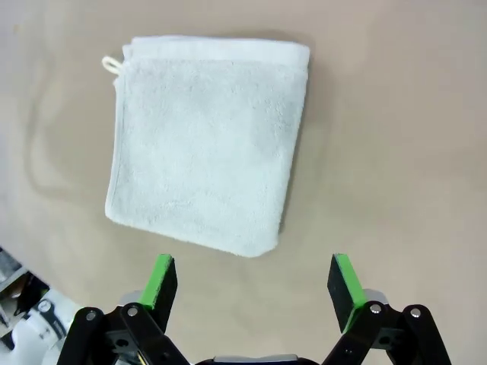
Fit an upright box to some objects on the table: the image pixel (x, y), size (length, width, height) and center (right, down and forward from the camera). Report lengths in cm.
white folded towel: [207, 128]; [20.0, 19.2, 2.8]; [-5.6, -3.6, 24.5] cm

